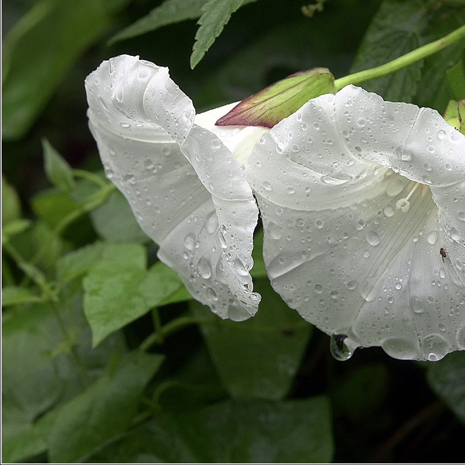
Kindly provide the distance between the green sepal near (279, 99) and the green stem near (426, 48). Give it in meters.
0.036 m
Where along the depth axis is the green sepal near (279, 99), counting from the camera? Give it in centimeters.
19.5 cm
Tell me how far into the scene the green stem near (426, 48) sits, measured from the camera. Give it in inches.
8.2 in
